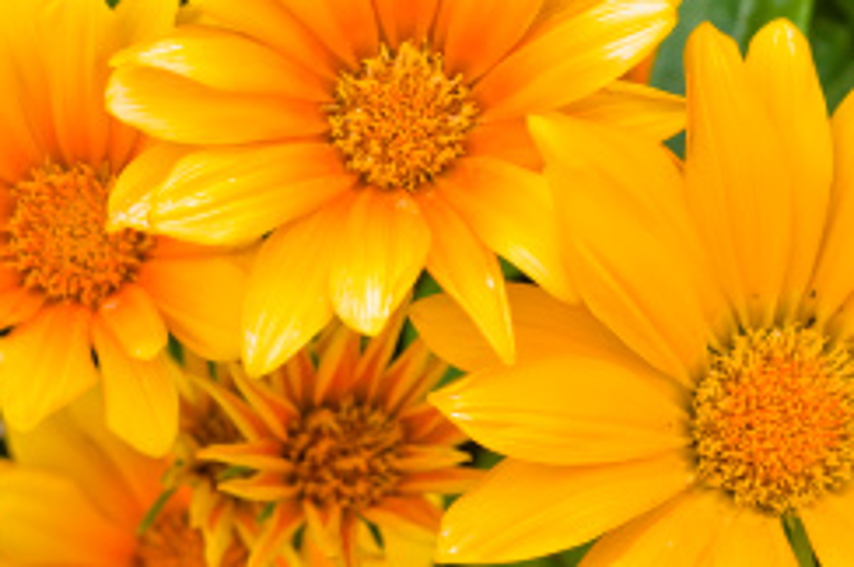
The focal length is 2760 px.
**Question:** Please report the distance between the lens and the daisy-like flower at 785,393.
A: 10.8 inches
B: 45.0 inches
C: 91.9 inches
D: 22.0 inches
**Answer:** A

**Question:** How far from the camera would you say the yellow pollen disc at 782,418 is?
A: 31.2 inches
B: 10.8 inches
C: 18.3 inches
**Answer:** B

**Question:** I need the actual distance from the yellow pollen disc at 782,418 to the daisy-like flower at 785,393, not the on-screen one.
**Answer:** 0.1 inches

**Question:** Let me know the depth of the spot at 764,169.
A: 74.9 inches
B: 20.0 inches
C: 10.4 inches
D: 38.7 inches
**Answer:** C

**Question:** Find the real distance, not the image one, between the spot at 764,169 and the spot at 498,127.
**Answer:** 1.0 inches

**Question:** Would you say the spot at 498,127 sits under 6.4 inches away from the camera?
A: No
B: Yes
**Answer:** A

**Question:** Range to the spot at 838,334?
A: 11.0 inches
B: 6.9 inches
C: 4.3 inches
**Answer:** A

